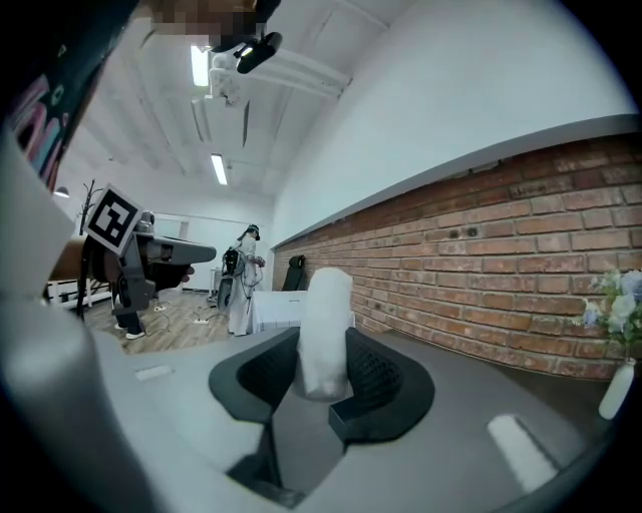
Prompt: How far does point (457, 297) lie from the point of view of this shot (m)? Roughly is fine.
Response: Roughly 0.43 m.

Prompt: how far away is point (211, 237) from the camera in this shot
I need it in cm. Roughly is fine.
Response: Roughly 354 cm.

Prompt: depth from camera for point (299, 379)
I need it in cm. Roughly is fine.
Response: Roughly 8 cm.

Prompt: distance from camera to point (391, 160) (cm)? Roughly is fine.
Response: Roughly 59 cm.

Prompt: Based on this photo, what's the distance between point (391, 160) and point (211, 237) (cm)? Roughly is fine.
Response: Roughly 446 cm.

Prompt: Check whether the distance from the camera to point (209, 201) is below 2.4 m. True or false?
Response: False.

